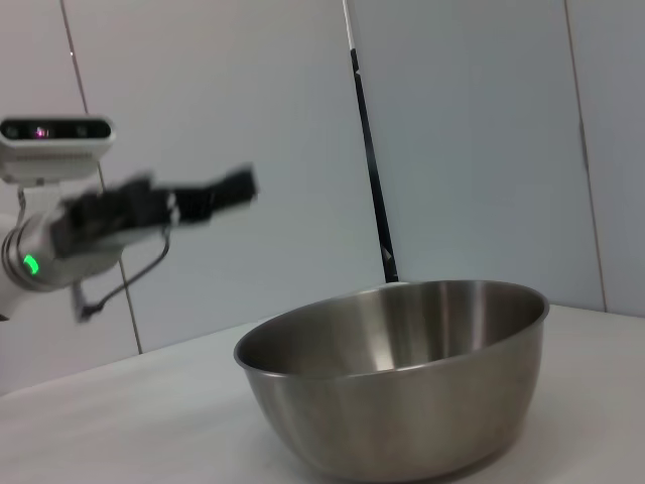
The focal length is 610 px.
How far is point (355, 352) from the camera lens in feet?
1.757

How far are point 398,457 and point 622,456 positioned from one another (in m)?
0.142

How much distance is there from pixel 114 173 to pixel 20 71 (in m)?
0.160

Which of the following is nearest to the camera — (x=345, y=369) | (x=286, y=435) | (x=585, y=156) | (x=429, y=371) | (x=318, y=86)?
(x=429, y=371)

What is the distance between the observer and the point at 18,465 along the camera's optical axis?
0.523 metres

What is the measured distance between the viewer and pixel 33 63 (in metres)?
0.753

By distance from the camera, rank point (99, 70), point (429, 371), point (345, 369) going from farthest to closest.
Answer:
point (99, 70), point (345, 369), point (429, 371)

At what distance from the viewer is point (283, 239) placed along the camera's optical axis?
913mm

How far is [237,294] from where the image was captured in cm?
88.5

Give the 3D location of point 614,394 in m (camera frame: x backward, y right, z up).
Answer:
(-0.464, 0.215, -0.114)

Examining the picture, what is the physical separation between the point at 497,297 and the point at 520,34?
0.343 meters

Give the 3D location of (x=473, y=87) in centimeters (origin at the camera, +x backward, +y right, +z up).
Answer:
(-75.2, 17.6, 19.2)

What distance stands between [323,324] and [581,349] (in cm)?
24.1

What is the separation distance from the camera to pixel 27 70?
2.462 ft

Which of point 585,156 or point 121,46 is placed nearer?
point 585,156

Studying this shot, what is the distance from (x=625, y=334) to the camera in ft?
1.916

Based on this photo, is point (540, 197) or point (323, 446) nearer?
point (323, 446)

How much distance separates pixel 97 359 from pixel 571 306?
0.593 metres

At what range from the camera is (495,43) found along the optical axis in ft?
2.315

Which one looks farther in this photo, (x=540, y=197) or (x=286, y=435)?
(x=540, y=197)

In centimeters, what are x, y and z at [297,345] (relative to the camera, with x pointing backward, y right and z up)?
(-50.9, -2.6, -8.5)

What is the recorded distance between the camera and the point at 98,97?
2.585 feet

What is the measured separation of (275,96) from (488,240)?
370 millimetres
